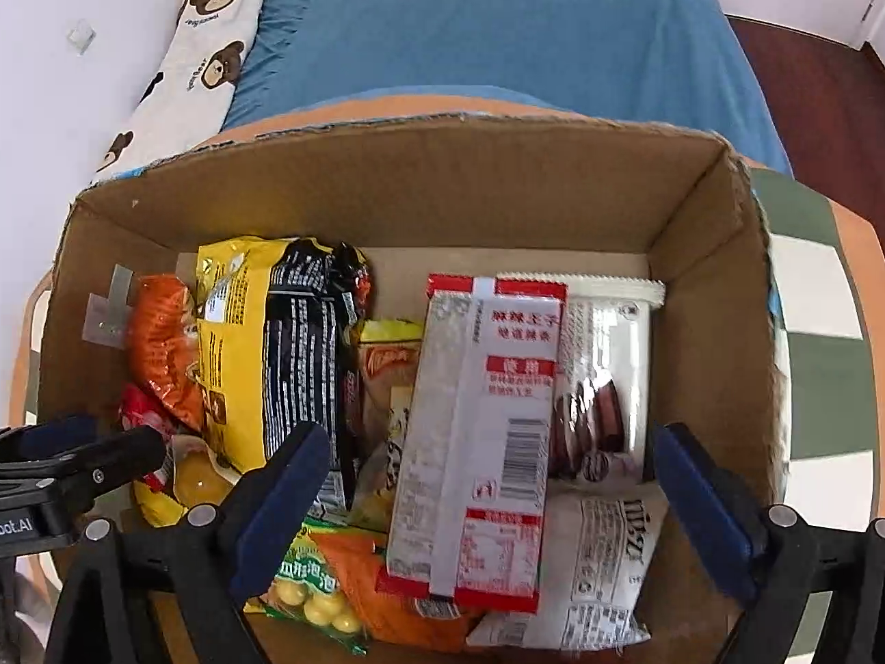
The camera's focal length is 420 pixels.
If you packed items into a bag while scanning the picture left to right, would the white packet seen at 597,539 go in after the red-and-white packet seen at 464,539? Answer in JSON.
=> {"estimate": "yes"}
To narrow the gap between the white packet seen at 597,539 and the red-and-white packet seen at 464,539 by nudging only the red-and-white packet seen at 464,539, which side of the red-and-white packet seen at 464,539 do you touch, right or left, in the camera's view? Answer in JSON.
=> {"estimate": "left"}
